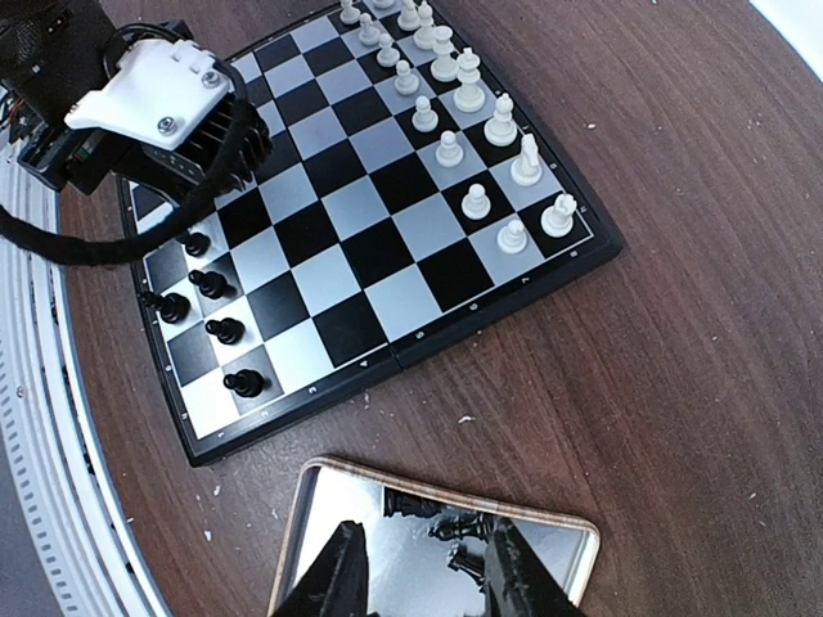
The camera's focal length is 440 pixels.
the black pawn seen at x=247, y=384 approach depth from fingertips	124 millimetres.
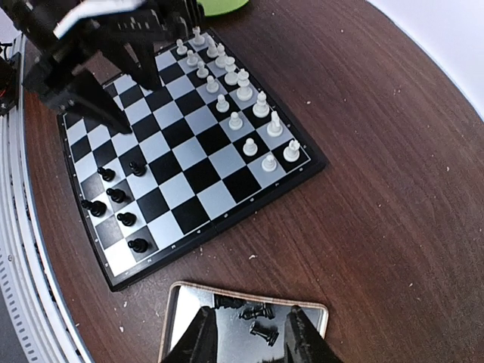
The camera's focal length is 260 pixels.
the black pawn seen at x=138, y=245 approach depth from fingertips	136 millimetres.
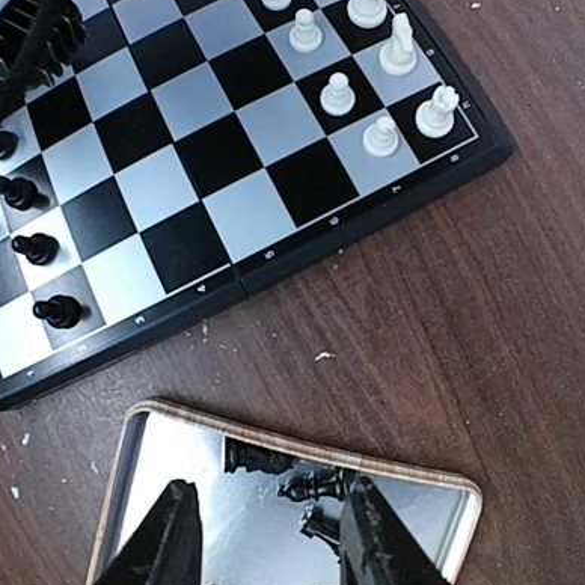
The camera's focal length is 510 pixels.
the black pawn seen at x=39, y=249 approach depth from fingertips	139 millimetres.
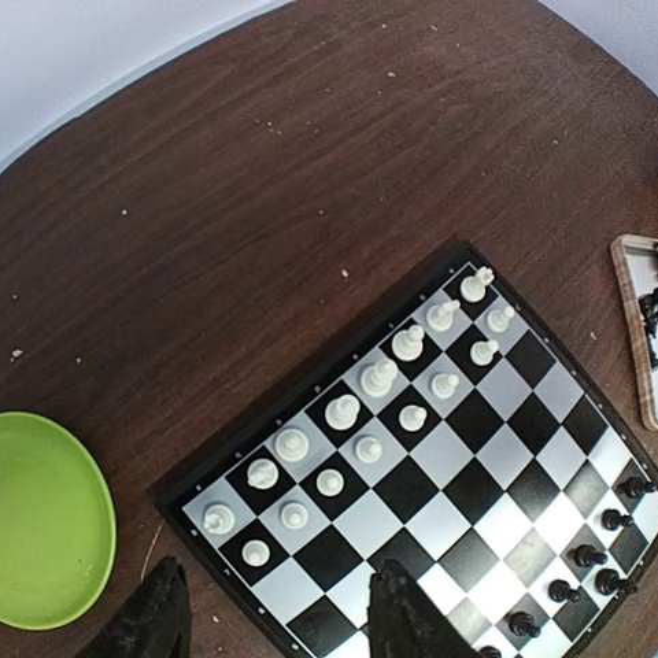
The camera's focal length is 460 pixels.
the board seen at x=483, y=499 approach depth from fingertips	135 millimetres.
